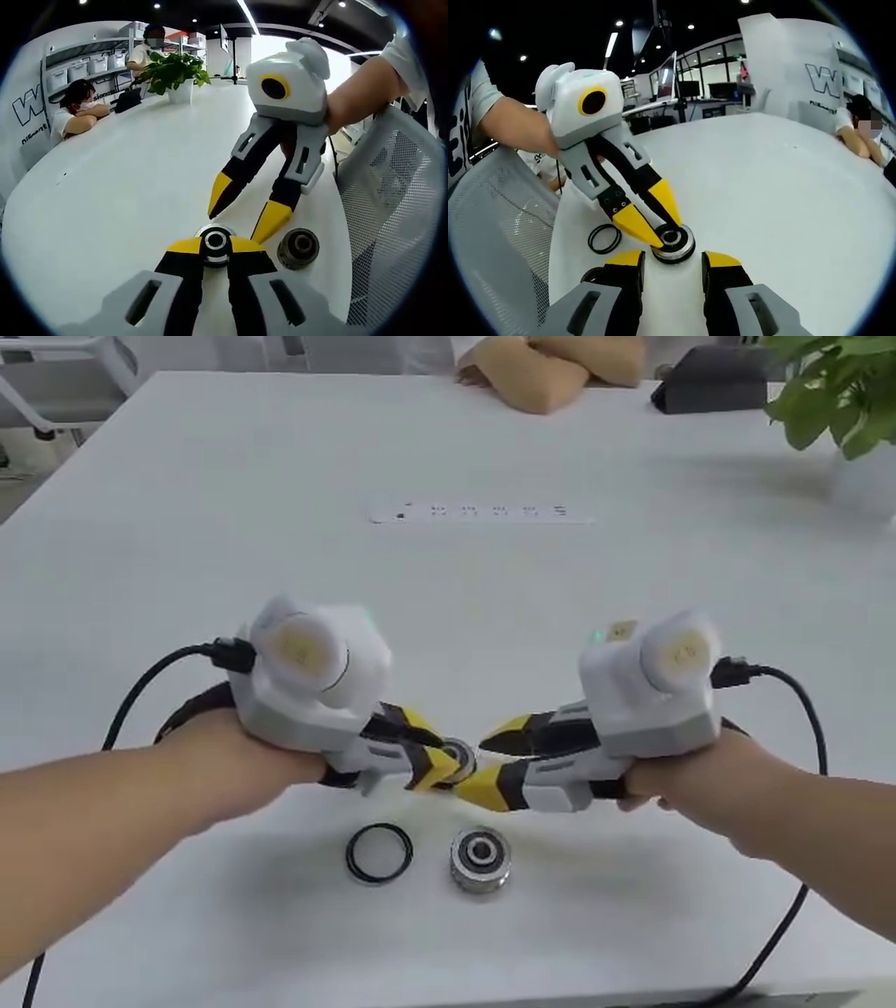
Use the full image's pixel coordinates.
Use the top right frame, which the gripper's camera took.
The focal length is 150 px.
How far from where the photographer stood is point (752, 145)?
1.119 feet

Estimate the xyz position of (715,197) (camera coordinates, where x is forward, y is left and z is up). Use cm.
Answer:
(19.7, -5.7, -2.7)

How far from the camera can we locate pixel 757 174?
0.228m

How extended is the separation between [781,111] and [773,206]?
179.3 centimetres

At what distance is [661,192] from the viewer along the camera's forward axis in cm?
13.5

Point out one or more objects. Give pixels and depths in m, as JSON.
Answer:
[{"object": "wheel", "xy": [673, 242], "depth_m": 0.122}]

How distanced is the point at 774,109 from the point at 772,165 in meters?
1.725

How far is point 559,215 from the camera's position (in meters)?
0.192

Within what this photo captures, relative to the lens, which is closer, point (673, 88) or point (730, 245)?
point (730, 245)

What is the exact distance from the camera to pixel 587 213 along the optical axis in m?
0.193

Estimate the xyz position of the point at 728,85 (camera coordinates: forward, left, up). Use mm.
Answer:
(2070, -926, 1573)

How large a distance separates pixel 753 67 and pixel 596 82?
2.182 m

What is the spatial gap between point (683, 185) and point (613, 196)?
5.11 inches

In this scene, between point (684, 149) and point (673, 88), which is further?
point (673, 88)

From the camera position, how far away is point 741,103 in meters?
1.755

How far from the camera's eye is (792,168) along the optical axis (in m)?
0.233

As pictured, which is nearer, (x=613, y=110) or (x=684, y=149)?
(x=613, y=110)

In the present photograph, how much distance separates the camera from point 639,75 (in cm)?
367.9
